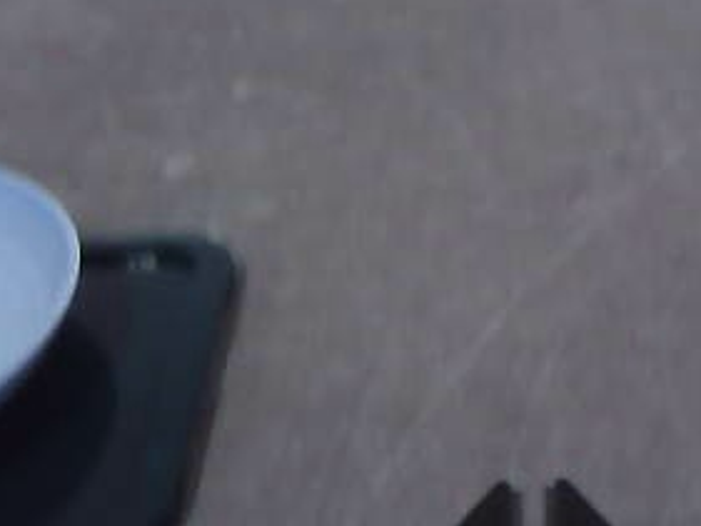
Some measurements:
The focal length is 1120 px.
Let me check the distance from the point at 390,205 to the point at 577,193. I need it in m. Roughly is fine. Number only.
0.08

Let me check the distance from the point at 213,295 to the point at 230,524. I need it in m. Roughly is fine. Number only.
0.11

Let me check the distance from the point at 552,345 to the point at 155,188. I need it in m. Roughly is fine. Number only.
0.19

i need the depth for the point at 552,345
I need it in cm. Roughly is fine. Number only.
36

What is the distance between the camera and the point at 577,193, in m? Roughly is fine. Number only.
0.45

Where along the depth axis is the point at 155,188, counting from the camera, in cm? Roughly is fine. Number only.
48

